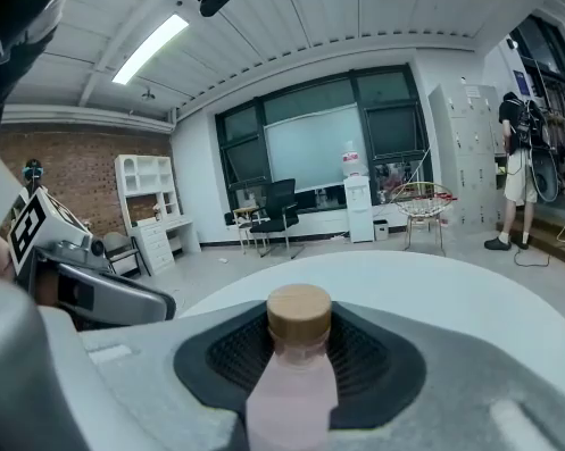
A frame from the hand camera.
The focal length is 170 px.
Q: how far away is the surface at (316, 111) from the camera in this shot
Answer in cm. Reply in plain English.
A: Looking through the camera, the surface at (316, 111) is about 242.8 centimeters away.
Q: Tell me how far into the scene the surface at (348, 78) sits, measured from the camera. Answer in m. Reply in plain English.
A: The estimated depth of the surface at (348, 78) from the camera is 2.093 meters.
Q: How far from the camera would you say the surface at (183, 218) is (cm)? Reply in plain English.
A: Along the camera's viewing axis, the surface at (183, 218) is 297.9 centimeters out.
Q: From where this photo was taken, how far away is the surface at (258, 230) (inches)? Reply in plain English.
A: Seen from the camera, the surface at (258, 230) lies at a depth of 82.2 inches.
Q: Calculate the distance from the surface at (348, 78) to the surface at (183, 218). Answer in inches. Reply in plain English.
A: The distance separating the surface at (348, 78) and the surface at (183, 218) is roughly 145.6 inches.
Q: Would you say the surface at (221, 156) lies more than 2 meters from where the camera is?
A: Yes.
